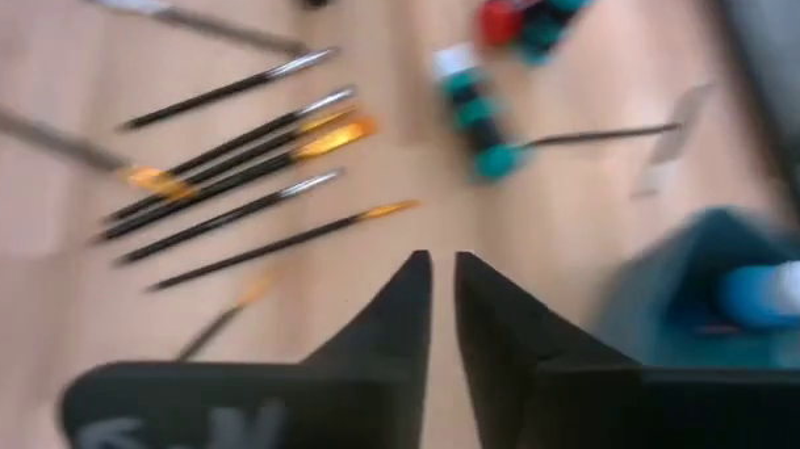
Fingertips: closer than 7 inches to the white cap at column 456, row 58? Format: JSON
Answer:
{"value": false}
